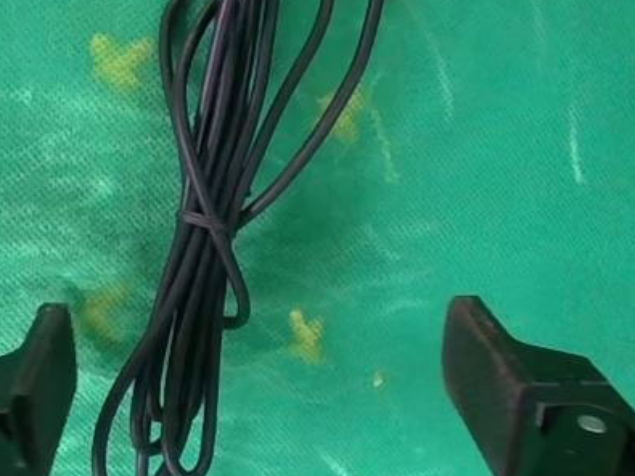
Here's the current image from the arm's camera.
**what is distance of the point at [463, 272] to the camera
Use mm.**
I'd estimate 198 mm.

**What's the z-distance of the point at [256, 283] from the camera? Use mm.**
177 mm, roughly.

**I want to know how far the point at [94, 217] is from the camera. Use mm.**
It's 159 mm away.

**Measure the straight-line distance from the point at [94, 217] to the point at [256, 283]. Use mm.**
44 mm

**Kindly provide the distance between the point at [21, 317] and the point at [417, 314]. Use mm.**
Looks like 103 mm.

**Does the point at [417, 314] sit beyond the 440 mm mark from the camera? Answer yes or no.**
no

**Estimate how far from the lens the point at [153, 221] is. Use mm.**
164 mm, roughly.

